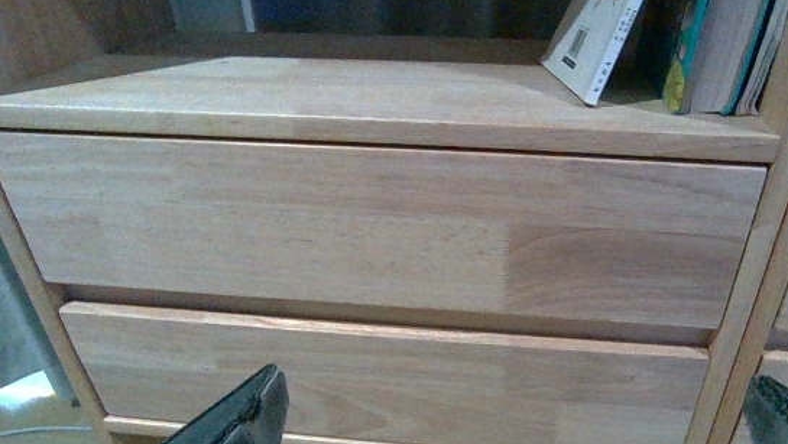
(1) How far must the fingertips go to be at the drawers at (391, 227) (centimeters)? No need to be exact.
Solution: 33
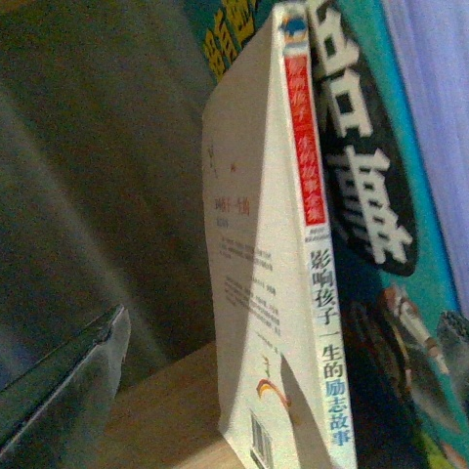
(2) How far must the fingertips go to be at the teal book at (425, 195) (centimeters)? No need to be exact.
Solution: 5
